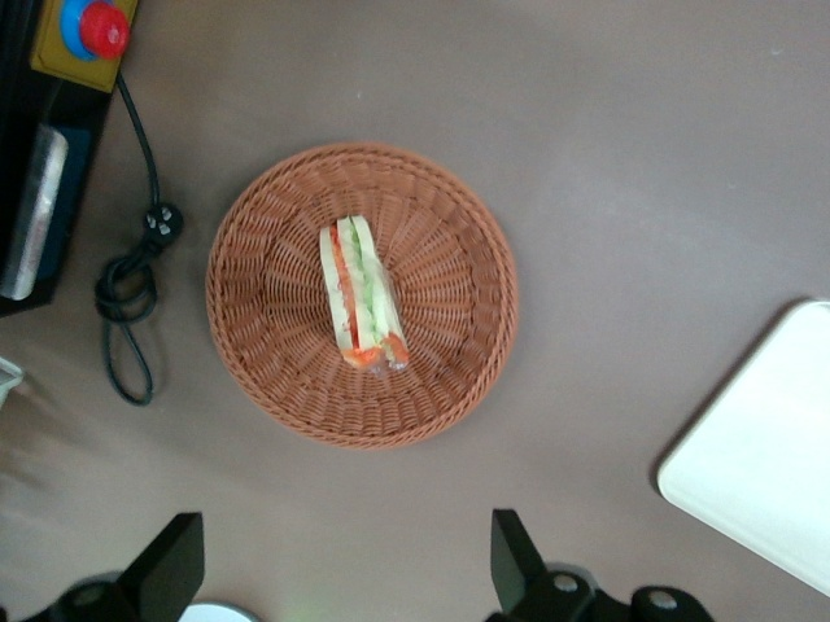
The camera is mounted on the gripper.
Suppose the sandwich and the basket at (260, 377) traded containers that were each made to measure. Which would end up with spare room, the basket at (260, 377) or the sandwich? the sandwich
If the basket at (260, 377) were tagged 'large' and the sandwich tagged 'small', would the tags be wrong? no
